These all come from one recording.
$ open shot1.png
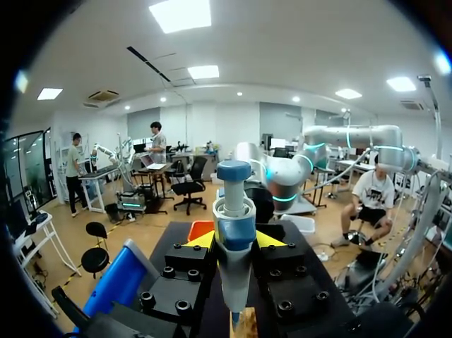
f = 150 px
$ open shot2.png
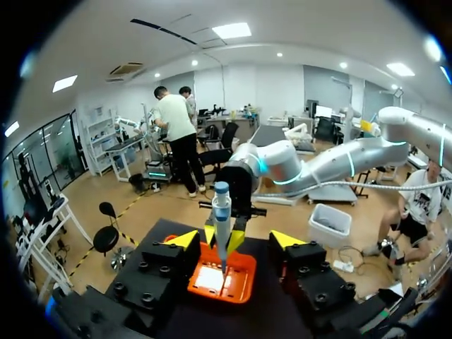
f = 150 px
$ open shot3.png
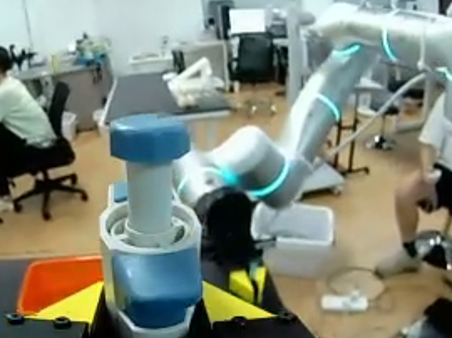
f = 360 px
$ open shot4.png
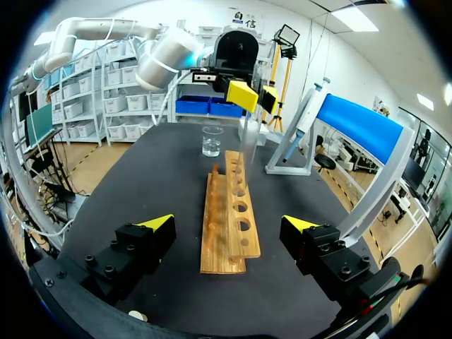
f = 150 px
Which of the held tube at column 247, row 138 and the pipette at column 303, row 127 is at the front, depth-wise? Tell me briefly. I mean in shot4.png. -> The held tube, by the look of it.
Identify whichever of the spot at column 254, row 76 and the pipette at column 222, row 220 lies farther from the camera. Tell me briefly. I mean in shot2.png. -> My answer is the spot at column 254, row 76.
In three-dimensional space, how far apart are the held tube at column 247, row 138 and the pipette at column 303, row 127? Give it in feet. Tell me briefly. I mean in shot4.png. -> Around 0.6 feet.
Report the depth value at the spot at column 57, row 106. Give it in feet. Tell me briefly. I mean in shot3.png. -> It's 7.5 feet away.
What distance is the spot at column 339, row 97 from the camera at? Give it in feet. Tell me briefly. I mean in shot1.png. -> Maybe 10.8 feet.
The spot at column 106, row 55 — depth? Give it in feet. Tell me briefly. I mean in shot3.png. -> Somewhere near 13.4 feet.
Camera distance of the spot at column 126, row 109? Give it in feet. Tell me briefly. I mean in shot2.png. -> The depth is 12.2 feet.
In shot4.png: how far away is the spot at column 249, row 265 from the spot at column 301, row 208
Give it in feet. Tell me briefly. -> Looks like 0.6 feet.
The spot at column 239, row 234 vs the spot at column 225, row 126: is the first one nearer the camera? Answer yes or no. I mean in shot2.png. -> yes
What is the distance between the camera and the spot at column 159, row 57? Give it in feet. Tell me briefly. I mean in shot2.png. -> The depth is 7.8 feet.
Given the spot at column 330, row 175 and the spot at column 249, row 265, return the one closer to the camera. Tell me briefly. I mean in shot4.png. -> The spot at column 249, row 265 is nearer.
